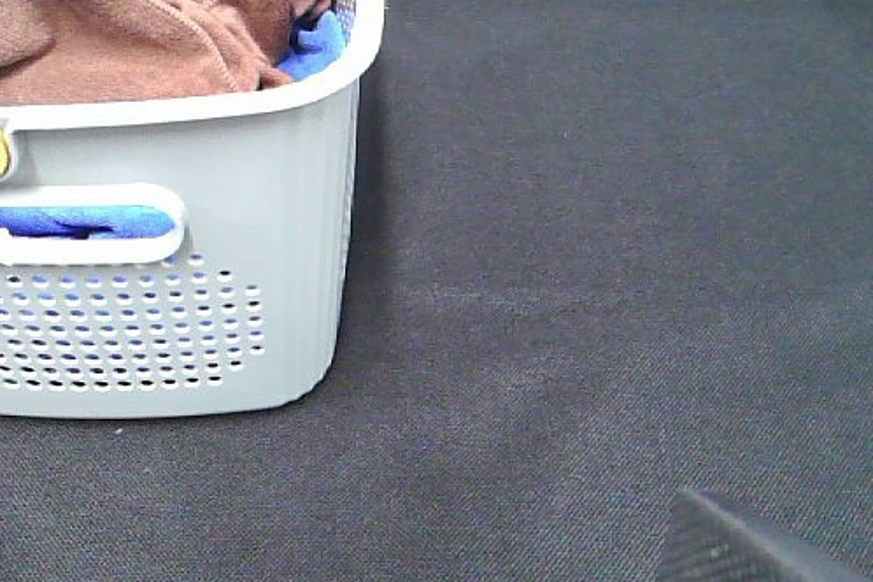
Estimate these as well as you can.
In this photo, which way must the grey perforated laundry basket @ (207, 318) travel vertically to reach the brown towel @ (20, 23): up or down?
up
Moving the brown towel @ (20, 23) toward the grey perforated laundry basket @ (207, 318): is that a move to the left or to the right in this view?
right
